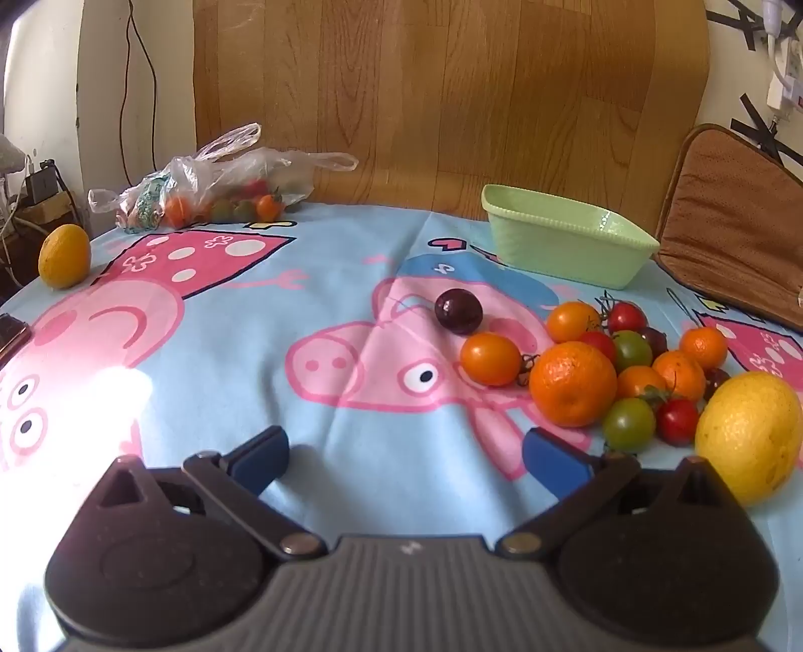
### With only leftward moves allowed in the camera's view, which of the small orange tomato located at (489, 356) or the red tomato located at (678, 417) should be moved to close the gap between them?
(A) the small orange tomato (B) the red tomato
(B) the red tomato

### To tow the small orange tomato located at (489, 356) farther from the red tomato located at (678, 417), which way should the robot drag it, right or left?
(A) left (B) right
(A) left

### If the pale green dish located at (545, 234) were slid sideways to the nearer side edge of the photo, which edge would it reach, left or right?
(A) left (B) right
(B) right

